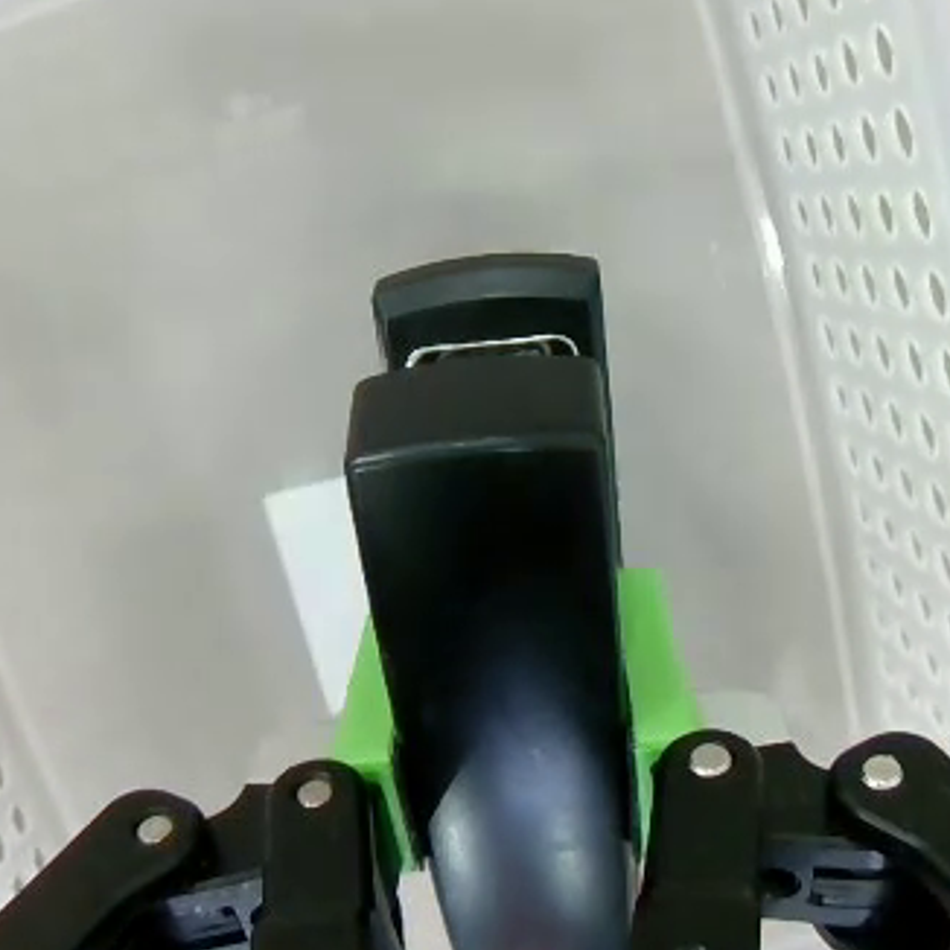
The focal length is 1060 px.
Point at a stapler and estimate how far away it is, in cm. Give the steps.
Location: (491, 689)
Endpoints: (377, 644), (621, 626)
Size in pixels = sqrt((621 - 377)**2 + (644 - 626)**2) = 245 px
Actual size ~ 2.6 cm
Distance from the camera = focal length * actual size / size in pixels = 1060 * 2.6 / 245 = 11.2 cm
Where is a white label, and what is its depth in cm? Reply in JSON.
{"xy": [301, 549], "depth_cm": 21.2}
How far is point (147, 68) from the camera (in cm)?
19.8
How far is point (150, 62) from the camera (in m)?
0.198
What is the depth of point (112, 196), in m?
0.202
